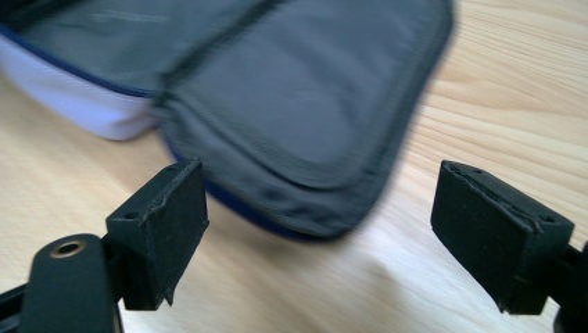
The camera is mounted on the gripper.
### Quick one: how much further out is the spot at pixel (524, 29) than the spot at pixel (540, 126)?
5.0 cm

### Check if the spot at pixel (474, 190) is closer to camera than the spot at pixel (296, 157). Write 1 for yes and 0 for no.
1

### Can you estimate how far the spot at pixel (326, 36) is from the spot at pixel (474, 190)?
14.8 cm

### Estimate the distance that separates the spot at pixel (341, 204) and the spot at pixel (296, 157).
3.1 cm

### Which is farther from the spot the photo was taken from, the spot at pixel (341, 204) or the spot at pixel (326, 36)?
the spot at pixel (326, 36)

